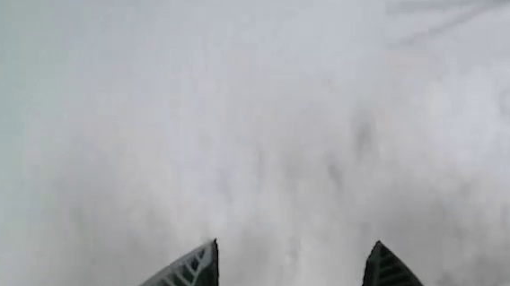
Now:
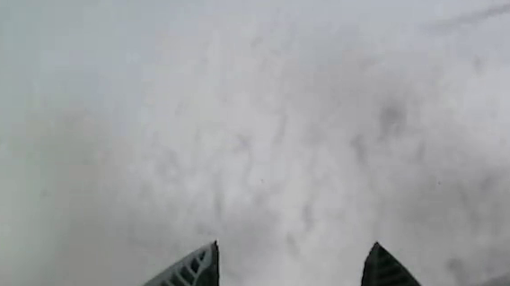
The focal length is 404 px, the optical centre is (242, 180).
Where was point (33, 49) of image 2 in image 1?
[23, 121]
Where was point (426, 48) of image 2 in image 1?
[390, 63]
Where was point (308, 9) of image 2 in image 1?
[273, 44]
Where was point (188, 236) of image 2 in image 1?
hidden
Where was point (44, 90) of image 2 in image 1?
[36, 157]
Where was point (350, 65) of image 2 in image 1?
[320, 90]
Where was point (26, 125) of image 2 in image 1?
[22, 194]
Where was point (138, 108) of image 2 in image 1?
[125, 161]
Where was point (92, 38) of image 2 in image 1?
[76, 102]
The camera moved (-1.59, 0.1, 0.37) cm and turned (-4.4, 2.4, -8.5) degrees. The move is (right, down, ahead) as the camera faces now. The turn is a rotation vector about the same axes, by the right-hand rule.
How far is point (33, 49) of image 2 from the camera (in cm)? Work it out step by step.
Match in image 1: (23, 121)
Lens distortion: small
Corrected for the turn = (23, 121) rotated by (4.4, -2.4, 8.5) degrees = (11, 53)
Parallax in x = 11 - 33 = -22 px
Pixels from centre = 11 - 242 = -231 px
Depth = (focal length * move right - pixels from centre * move ahead) / parallax = (404 * (-1.59) - (-231) * 0.37) / (-22) = (-642.36 - (-85.47)) / (-22) = -556.89 / (-22) = 25.3 cm
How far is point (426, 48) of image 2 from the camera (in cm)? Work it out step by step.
Match in image 1: (390, 63)
Lens distortion: small
Corrected for the turn = (390, 63) rotated by (4.4, -2.4, 8.5) degrees = (392, 53)
Parallax in x = 392 - 426 = -34 px
Pixels from centre = 392 - 242 = 150 px
Depth = (focal length * move right - pixels from centre * move ahead) / parallax = (404 * (-1.59) - 150 * 0.37) / (-34) = (-642.36 - 55.5) / (-34) = -697.86 / (-34) = 20.5 cm
